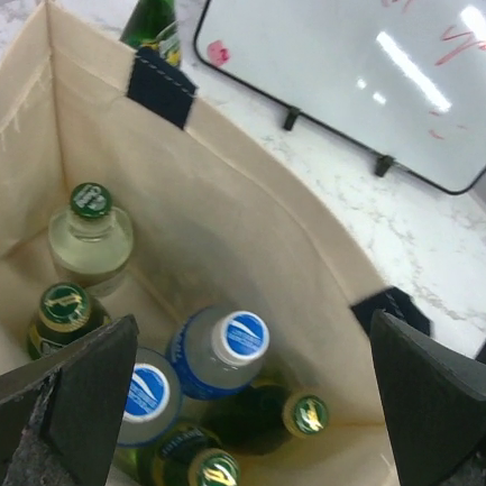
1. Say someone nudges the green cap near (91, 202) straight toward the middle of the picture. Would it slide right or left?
right
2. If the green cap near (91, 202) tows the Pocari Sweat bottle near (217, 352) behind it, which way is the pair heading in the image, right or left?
left
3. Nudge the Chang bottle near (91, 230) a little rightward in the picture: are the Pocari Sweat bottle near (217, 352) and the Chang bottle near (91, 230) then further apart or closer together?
closer together
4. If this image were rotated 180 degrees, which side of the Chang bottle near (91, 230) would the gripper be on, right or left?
left
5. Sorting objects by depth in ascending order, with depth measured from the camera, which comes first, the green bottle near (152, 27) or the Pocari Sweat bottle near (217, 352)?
the Pocari Sweat bottle
